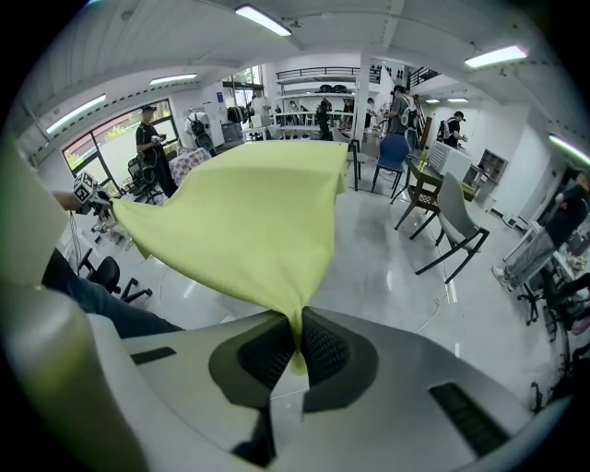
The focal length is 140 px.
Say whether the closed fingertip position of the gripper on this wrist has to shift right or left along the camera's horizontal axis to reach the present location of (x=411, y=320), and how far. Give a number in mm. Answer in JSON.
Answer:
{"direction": "right", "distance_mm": 1056}

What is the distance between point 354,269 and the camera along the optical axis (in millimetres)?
1365

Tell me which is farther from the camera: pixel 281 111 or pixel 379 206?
pixel 281 111

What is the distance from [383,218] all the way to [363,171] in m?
1.733

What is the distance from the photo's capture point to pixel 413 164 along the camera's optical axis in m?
1.248

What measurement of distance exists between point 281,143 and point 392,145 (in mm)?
2216

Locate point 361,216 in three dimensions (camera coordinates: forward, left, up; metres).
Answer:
(1.913, -0.959, 0.316)

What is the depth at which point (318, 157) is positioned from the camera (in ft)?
2.374

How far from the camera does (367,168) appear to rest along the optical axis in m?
3.168

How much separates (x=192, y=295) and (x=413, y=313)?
7.220 feet

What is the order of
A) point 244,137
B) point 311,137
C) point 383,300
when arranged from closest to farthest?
point 383,300
point 244,137
point 311,137

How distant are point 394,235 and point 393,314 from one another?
103.6 centimetres

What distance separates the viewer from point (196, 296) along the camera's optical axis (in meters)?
1.234

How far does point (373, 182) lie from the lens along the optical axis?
7.207 ft

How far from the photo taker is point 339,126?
11.421 feet

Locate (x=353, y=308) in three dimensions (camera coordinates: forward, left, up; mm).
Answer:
(1107, -508, -614)

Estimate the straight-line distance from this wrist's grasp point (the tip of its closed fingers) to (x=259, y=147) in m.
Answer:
1.221

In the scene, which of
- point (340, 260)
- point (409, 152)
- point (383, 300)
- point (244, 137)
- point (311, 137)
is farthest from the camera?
point (311, 137)

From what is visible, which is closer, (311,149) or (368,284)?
(311,149)

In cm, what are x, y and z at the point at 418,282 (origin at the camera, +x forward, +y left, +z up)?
(117.5, -129.5, -47.0)

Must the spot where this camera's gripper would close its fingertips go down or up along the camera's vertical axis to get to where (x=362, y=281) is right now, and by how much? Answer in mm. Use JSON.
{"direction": "down", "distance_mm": 372}

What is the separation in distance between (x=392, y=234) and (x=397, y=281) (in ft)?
2.260

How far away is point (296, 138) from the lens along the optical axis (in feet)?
14.360

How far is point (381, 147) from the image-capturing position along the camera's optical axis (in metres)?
2.069

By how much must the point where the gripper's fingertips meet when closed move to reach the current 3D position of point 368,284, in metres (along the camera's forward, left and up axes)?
(1.137, -0.714, -0.396)

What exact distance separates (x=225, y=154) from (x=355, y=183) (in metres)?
2.164

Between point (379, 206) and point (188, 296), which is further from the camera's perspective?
point (379, 206)
